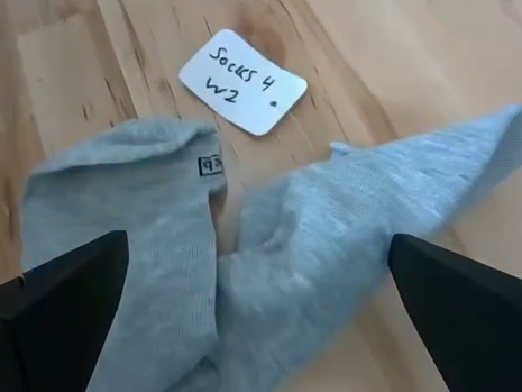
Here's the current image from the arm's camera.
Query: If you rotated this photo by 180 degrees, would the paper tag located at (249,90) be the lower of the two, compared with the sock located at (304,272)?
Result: yes
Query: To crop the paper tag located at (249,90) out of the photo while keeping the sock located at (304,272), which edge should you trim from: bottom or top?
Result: top
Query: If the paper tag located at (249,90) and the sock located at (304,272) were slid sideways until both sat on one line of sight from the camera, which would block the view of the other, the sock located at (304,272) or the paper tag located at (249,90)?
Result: the sock
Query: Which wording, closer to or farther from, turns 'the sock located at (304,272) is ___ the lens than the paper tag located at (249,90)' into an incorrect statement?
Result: farther from
